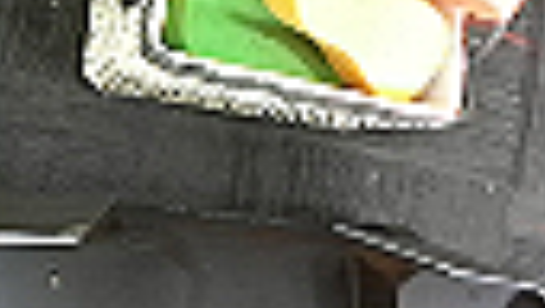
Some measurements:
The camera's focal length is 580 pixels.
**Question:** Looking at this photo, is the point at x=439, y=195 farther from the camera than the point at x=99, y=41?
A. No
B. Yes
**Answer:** B

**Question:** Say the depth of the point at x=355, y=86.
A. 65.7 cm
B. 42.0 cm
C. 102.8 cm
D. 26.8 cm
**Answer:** A

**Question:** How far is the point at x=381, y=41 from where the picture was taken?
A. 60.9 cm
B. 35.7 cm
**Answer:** A

